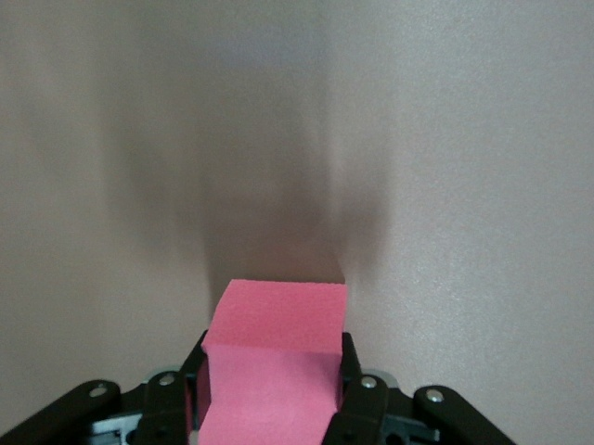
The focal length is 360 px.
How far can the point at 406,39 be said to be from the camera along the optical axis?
0.518ft

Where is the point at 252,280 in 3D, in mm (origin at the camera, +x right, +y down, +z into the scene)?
(-24, 27, 182)

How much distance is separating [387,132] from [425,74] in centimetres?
2.9

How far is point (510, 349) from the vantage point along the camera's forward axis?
0.582ft

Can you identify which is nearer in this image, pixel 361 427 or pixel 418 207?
pixel 361 427

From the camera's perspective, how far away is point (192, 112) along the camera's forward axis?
7.01 inches

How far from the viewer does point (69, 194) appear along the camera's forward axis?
196 mm

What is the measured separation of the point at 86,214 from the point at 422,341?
0.192m

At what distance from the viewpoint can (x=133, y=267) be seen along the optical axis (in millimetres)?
199

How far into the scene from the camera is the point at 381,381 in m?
0.117

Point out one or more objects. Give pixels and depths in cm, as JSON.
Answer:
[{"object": "red cube", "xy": [273, 370], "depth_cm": 13.0}]

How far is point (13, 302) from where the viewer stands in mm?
215

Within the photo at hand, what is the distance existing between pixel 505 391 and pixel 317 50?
19.2 centimetres

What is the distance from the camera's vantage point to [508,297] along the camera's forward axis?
173 mm

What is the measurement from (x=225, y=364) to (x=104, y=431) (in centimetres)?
4.2

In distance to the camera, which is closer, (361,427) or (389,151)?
(361,427)

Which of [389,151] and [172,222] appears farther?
[172,222]

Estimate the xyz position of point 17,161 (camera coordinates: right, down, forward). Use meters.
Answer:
(-0.156, -0.036, 0.197)
